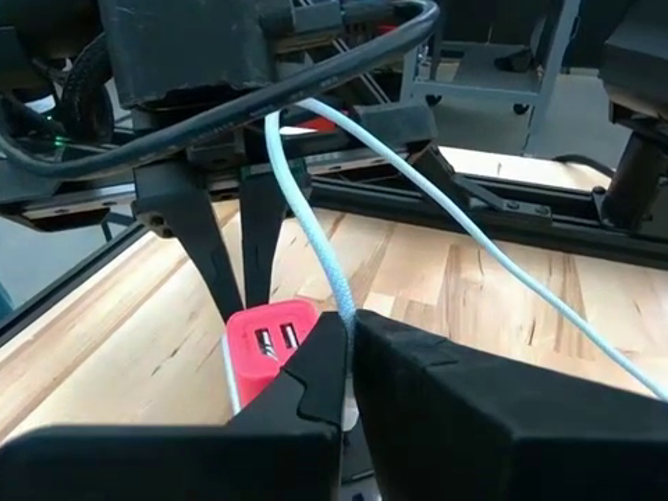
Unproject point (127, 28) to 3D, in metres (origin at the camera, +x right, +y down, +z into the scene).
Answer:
(-0.061, -0.065, 0.127)

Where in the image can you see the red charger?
(265,341)

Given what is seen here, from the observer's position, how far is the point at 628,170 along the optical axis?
328mm

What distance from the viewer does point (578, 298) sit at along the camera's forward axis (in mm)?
305

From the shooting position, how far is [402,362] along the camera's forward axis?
0.072m

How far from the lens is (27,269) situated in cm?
144.7

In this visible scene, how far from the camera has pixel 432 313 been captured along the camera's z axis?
0.287 m

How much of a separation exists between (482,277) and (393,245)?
2.68 inches

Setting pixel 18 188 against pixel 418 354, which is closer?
pixel 418 354

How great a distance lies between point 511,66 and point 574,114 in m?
0.452

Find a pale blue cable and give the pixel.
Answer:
[304,212]

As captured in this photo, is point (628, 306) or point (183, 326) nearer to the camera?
point (183, 326)

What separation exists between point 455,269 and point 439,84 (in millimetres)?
2312

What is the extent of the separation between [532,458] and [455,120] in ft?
9.576

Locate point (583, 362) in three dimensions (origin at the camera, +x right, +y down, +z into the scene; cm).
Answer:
(13.7, 6.2, 25.9)

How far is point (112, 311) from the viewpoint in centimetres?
27.4

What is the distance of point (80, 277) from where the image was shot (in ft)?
0.986

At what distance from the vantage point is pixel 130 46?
12.8 cm

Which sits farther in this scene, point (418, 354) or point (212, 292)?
point (212, 292)
